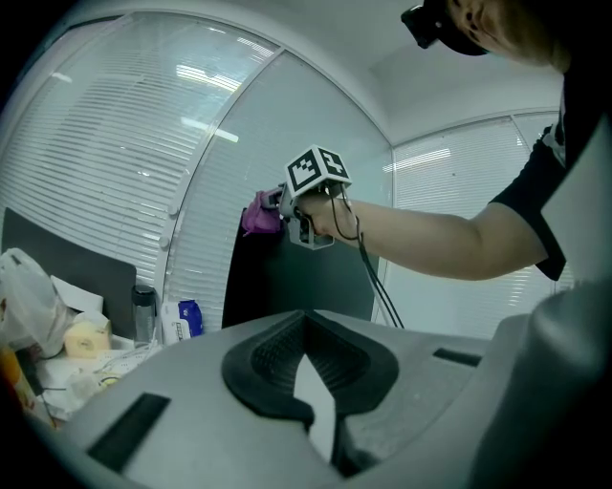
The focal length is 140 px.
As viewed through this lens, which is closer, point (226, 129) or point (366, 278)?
point (226, 129)

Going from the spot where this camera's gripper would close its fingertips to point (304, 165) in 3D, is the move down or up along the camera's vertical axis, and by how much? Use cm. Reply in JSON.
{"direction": "up", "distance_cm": 17.0}

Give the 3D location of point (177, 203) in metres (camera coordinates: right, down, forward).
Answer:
(-0.372, -0.113, 0.332)

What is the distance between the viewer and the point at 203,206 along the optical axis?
38.9 cm

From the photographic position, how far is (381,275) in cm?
99.6

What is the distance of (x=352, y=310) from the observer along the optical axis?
0.528m

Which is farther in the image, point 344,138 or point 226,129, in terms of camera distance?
point 344,138

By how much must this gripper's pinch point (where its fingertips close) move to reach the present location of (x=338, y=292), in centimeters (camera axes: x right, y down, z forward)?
(10.5, 12.1, 37.0)

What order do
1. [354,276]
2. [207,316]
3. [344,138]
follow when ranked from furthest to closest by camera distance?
[344,138], [354,276], [207,316]

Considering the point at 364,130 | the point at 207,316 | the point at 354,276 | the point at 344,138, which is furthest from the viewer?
the point at 364,130

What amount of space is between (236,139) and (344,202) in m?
0.494

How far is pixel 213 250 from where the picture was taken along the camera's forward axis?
411mm

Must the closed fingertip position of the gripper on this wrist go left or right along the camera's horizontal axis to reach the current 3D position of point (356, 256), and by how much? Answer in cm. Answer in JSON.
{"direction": "right", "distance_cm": 18.7}

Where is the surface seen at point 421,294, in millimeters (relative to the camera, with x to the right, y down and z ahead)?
(799, 360, 810)

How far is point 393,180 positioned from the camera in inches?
44.50

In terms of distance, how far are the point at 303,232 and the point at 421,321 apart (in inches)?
42.86

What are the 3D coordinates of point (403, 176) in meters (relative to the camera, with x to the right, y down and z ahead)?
(0.866, -0.592, 1.074)

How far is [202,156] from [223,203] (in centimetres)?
18.0

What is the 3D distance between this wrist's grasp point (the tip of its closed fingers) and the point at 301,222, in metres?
0.167

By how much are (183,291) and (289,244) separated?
36.1 cm

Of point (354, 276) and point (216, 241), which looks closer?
point (216, 241)

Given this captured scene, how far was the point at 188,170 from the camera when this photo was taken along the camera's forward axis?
0.344 metres

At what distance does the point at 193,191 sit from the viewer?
0.368 meters

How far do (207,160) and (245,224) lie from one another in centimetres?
29.9

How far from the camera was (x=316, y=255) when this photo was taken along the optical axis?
42.8 cm

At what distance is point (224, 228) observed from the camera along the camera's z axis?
1.410 ft

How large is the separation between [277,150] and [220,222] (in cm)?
36.5
